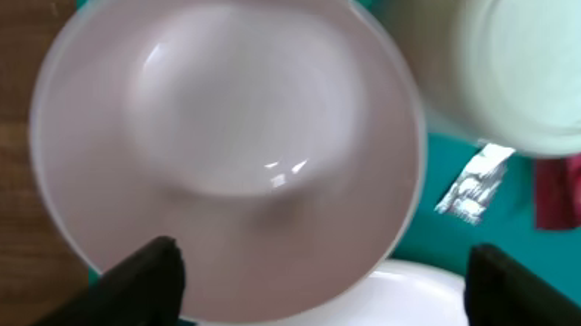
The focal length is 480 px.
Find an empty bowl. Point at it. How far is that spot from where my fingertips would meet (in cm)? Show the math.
Where the fingertips would meet: pixel (321, 262), depth: about 9.5 cm
Empty bowl: pixel (229, 136), depth: about 19.2 cm
Ahead = object depth - fingertip depth = 19.2 - 9.5 = 9.7 cm
Right of the fingertips: about -3.8 cm
Down from the fingertips: about -1.6 cm
Distance = sqrt(ahead^2 + right^2 + down^2) = sqrt(9.7^2 + (-3.8)^2 + (-1.6)^2) = 10.5 cm
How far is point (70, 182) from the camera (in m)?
0.15
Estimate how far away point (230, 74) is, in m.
0.19
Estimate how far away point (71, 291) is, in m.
0.20
